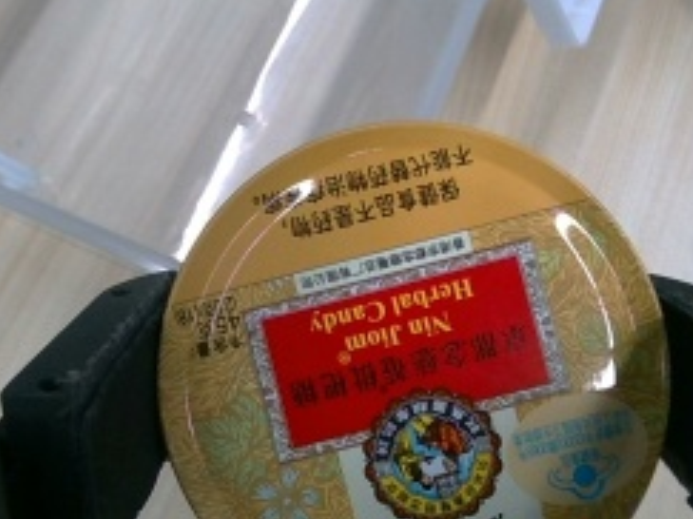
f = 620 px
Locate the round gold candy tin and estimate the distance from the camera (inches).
(414, 369), 3 inches
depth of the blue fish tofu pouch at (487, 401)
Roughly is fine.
I can't find the blue fish tofu pouch in this picture.
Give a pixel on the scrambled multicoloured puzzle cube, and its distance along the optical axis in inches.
I can't tell, because I don't see any scrambled multicoloured puzzle cube.
